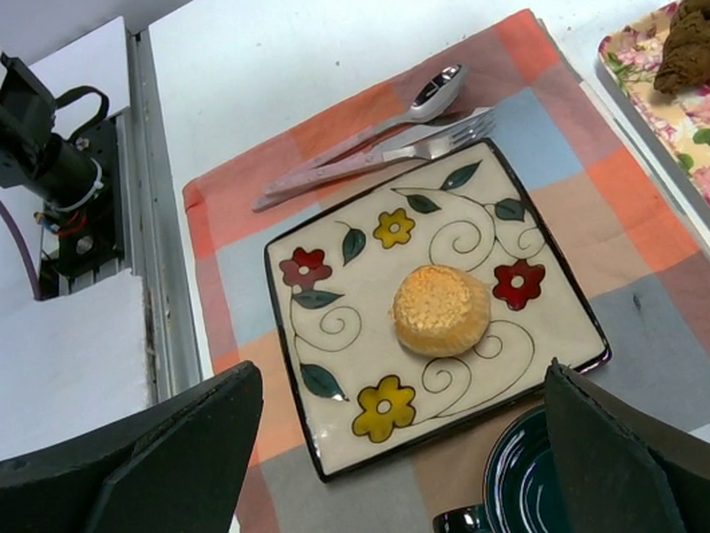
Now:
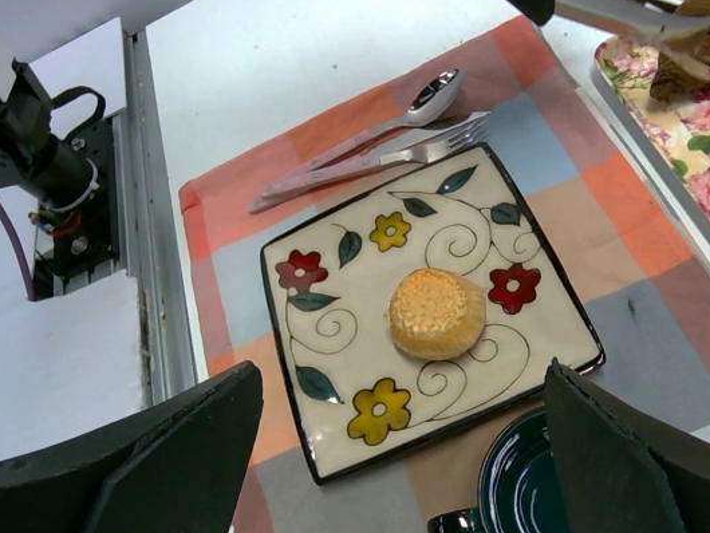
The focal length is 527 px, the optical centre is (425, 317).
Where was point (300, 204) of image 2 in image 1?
[304, 201]
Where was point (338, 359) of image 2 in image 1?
[342, 356]
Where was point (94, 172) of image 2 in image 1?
[98, 171]
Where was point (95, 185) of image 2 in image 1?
[100, 184]
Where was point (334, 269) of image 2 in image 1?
[338, 267]
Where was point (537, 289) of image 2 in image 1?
[542, 285]
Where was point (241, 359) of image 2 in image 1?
[243, 358]
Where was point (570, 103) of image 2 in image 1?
[573, 97]
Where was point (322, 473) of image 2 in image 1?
[327, 470]
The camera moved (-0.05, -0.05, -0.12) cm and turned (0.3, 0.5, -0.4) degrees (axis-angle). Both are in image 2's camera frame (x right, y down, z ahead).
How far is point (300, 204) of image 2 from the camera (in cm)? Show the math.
In image 1: (304, 201)
Lens distortion: small
Without the rotation = (304, 201) rotated by (-0.3, -0.5, 0.4) degrees = (300, 203)
Shift in y = 203 − 204 = -1 px, too small to triangulate
Estimated depth ≈ 47.4 cm
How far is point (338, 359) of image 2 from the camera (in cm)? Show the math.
In image 1: (342, 356)
Lens distortion: small
Without the rotation = (342, 356) rotated by (-0.3, -0.5, 0.4) degrees = (337, 358)
Shift in x = 337 − 338 = -1 px, too small to triangulate
Estimated depth ≈ 39.0 cm
